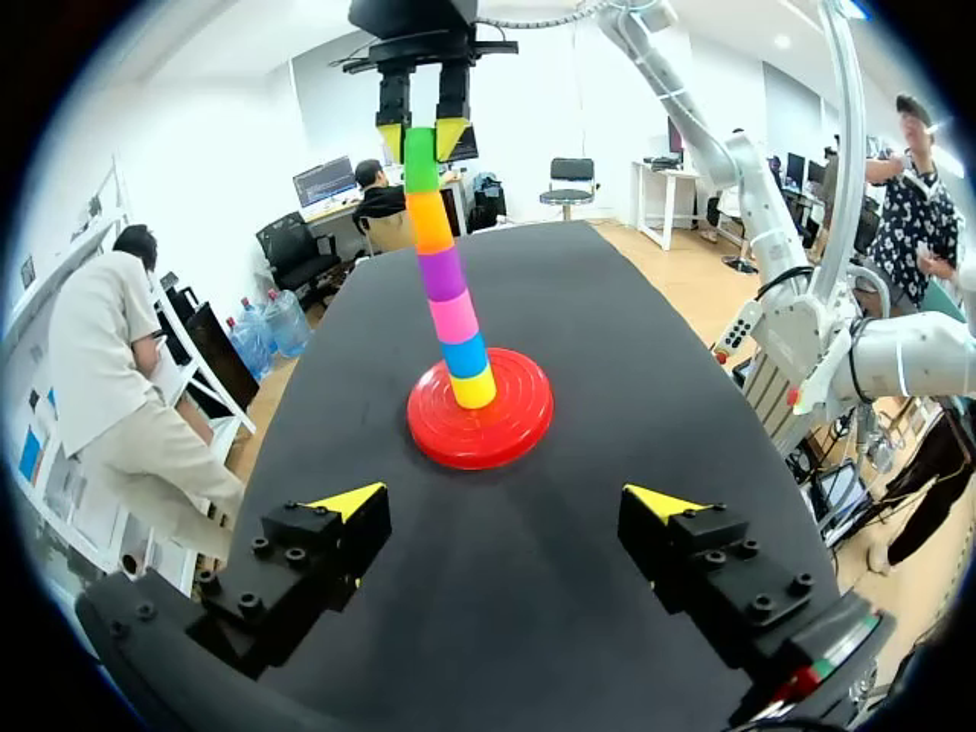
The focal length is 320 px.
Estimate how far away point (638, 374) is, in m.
0.393
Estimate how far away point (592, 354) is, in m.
0.432
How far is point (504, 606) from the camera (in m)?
0.216
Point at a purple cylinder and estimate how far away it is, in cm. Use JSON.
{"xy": [443, 273], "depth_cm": 25.5}
